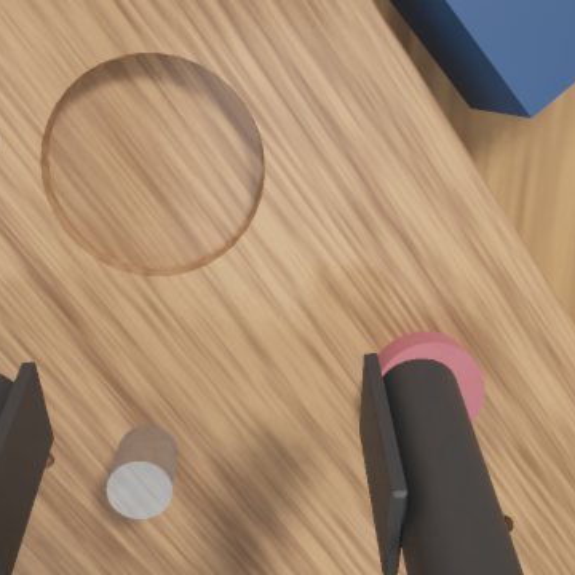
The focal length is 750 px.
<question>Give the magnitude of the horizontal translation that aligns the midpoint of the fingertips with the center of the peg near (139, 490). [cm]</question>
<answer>3.3 cm</answer>
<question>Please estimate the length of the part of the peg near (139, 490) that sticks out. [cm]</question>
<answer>1.5 cm</answer>
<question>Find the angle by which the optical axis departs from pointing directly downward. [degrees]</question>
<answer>17°</answer>
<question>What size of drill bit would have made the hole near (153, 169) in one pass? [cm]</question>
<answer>4.2 cm</answer>
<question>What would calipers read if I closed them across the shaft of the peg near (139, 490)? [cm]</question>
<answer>1.3 cm</answer>
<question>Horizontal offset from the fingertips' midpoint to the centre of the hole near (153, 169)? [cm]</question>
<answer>3.1 cm</answer>
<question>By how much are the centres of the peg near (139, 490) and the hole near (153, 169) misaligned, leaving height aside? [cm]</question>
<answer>6.0 cm</answer>
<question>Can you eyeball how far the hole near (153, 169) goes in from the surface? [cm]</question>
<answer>0.7 cm</answer>
